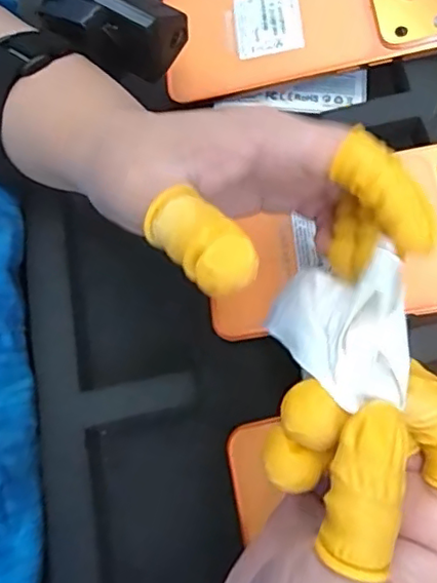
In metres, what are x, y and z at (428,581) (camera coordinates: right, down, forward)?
(0.055, 0.074, 0.172)

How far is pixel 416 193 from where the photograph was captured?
0.19 meters

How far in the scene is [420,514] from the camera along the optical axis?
0.586ft

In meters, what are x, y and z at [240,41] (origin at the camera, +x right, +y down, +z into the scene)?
(0.012, -0.137, 0.319)

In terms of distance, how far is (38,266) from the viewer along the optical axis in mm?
291

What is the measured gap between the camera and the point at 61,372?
0.28m

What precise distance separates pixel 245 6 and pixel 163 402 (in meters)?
0.21

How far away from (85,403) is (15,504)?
0.157 feet

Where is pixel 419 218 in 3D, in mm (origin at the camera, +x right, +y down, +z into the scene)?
(62, -23, 185)

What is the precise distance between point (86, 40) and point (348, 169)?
0.14 metres

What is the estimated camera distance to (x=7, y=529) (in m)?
0.24

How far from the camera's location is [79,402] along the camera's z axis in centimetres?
27.8

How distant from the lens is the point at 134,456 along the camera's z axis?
11.59 inches

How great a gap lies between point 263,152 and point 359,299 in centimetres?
5.8

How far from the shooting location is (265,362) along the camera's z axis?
302 millimetres

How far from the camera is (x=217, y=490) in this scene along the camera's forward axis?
0.937ft

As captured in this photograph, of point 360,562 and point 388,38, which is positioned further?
point 388,38

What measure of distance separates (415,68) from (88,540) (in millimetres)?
265

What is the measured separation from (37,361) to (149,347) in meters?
0.05
